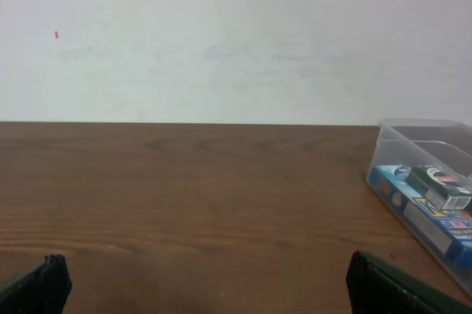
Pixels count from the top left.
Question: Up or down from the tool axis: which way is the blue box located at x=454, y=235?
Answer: down

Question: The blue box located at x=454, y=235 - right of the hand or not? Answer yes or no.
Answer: yes

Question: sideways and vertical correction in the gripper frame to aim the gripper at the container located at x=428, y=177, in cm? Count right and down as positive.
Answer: [28.0, 10.2]

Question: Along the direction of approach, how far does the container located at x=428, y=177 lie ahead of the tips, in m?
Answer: 0.246

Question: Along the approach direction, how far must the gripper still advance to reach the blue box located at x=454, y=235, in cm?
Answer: 17.4

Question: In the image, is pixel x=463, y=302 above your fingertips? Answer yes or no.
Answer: no

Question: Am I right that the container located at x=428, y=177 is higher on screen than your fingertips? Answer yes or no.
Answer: yes

